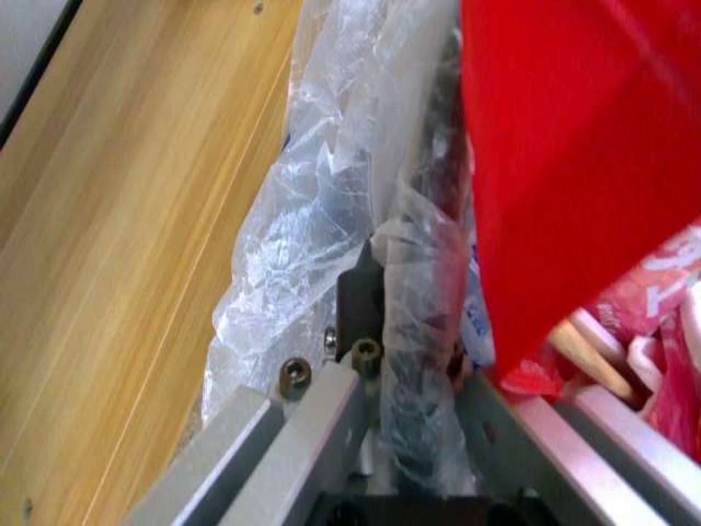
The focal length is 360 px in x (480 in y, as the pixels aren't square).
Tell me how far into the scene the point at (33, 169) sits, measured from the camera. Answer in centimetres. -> ~46.0 cm.
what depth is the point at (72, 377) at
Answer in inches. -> ~14.6 in.
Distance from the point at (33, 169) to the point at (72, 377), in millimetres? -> ~235 mm.
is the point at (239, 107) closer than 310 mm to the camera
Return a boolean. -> False
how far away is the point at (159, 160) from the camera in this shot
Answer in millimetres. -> ~415 mm.
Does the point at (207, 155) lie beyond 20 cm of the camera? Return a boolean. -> True
